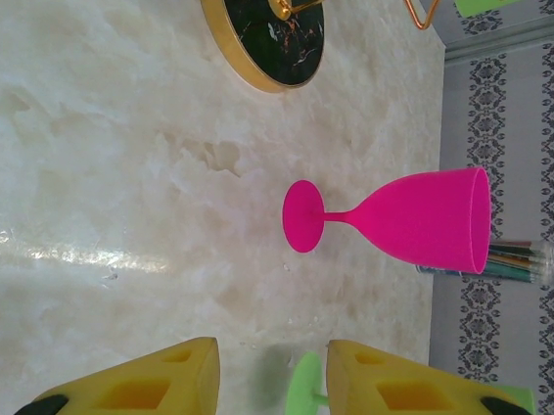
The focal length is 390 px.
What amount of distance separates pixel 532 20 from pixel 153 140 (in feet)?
2.775

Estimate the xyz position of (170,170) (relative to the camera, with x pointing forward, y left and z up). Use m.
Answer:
(0.272, 0.075, 0.026)

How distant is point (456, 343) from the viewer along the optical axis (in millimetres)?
766

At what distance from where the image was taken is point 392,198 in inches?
12.51

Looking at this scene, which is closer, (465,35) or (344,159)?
(344,159)

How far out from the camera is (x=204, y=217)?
0.970 feet

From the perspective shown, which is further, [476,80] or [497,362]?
[476,80]

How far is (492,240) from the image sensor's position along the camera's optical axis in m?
0.623

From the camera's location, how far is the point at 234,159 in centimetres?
32.3

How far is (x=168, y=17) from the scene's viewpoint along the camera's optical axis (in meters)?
0.273

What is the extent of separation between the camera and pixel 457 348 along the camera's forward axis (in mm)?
763

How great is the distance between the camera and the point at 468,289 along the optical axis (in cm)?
77.4

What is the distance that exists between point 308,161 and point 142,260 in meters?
0.219

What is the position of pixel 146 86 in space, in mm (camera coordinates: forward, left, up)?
(258, 88, 81)

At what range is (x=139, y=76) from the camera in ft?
0.833

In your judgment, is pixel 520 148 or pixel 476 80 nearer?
pixel 520 148

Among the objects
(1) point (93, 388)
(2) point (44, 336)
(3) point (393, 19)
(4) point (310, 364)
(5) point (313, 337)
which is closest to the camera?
(1) point (93, 388)

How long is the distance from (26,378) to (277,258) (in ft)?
0.721

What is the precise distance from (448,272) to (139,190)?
56.6cm

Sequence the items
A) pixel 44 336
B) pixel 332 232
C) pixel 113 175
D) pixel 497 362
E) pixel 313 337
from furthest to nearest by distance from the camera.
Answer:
1. pixel 497 362
2. pixel 332 232
3. pixel 313 337
4. pixel 113 175
5. pixel 44 336

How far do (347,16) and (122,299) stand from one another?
1.408 feet

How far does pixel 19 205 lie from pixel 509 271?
0.632 meters

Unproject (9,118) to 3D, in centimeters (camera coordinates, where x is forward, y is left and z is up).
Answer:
(19.4, 13.7, 4.5)
